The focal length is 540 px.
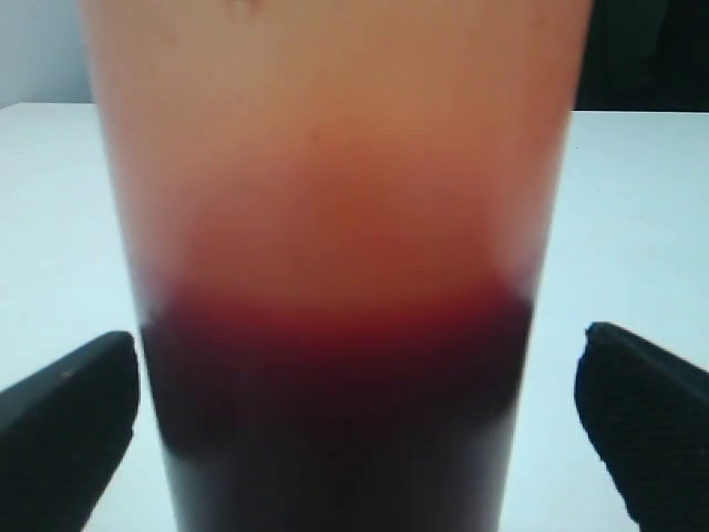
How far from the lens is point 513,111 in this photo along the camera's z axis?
6.1cm

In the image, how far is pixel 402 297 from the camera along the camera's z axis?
0.212ft

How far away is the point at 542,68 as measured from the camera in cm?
6.2

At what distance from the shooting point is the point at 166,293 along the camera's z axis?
0.07 meters

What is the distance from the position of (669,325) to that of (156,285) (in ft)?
0.66

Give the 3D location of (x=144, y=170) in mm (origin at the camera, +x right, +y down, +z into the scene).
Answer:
(-25, -9, 65)

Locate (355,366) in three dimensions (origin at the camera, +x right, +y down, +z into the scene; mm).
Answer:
(0, 15, 68)

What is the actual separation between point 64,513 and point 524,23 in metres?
0.09

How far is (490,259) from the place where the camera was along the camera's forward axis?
6.9 centimetres

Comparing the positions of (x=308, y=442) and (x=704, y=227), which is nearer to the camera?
(x=308, y=442)

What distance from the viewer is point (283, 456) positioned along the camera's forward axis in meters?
0.07

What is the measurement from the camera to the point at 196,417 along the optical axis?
0.08 metres

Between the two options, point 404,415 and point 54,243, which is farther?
point 54,243

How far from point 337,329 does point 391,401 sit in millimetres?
14

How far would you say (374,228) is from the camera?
6.0cm

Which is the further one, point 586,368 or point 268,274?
point 586,368

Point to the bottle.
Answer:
[334,277]

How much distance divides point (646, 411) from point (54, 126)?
0.51 metres
